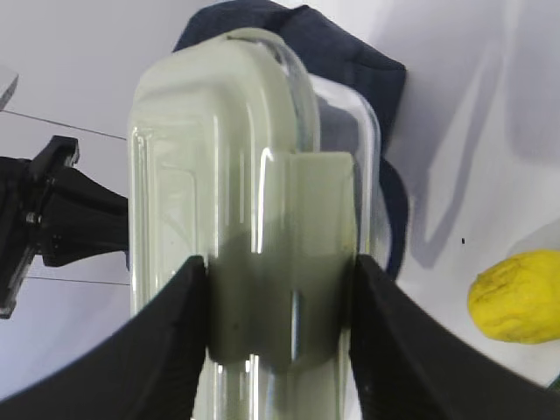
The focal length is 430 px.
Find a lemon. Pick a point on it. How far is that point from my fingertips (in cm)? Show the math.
Where the fingertips would meet: pixel (277, 284), depth ≈ 12.1 cm
Lemon: pixel (514, 297), depth ≈ 23.1 cm
Forward = object depth - fingertip depth = 23.1 - 12.1 = 11.0 cm
Right of the fingertips ≈ 12.5 cm
Down from the fingertips ≈ 3.0 cm
Distance = sqrt(forward^2 + right^2 + down^2) = sqrt(11.0^2 + 12.5^2 + 3.0^2) = 16.9 cm
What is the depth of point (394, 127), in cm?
39.0
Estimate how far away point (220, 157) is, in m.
0.104
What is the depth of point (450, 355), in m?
0.073
